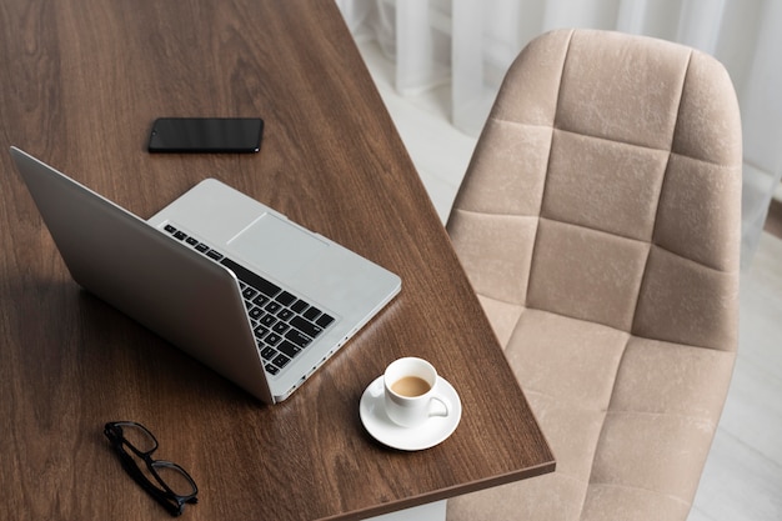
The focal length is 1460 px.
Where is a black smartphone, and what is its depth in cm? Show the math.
Pixel: (206, 135)
Edges: (150, 135), (262, 134)
Size in the image = √((262 − 150)² + (135 − 134)²) = 112 px
Physical size ≈ 14.7 cm
Depth = focal length × physical size ÷ size in the image = 1460 × 14.7 ÷ 112 = 191.6 cm
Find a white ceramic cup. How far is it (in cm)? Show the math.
Pixel: (412, 392)
Edges: (399, 359), (425, 421)
Size in the image = √((425 − 399)² + (421 − 359)²) = 67 px
Physical size ≈ 7.1 cm
Depth = focal length × physical size ÷ size in the image = 1460 × 7.1 ÷ 67 = 154.7 cm
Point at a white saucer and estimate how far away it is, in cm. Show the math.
Pixel: (405, 434)
Edges: (361, 416), (457, 424)
Size in the image = √((457 − 361)² + (424 − 416)²) = 96 px
Physical size ≈ 10.1 cm
Depth = focal length × physical size ÷ size in the image = 1460 × 10.1 ÷ 96 = 153.6 cm
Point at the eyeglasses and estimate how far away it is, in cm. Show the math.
Pixel: (153, 470)
Edges: (110, 422), (185, 502)
Size in the image = √((185 − 110)² + (502 − 422)²) = 110 px
Physical size ≈ 11.3 cm
Depth = focal length × physical size ÷ size in the image = 1460 × 11.3 ÷ 110 = 150.0 cm
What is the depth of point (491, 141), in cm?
198.8
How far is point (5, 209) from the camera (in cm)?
182.2
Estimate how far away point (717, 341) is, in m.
1.978
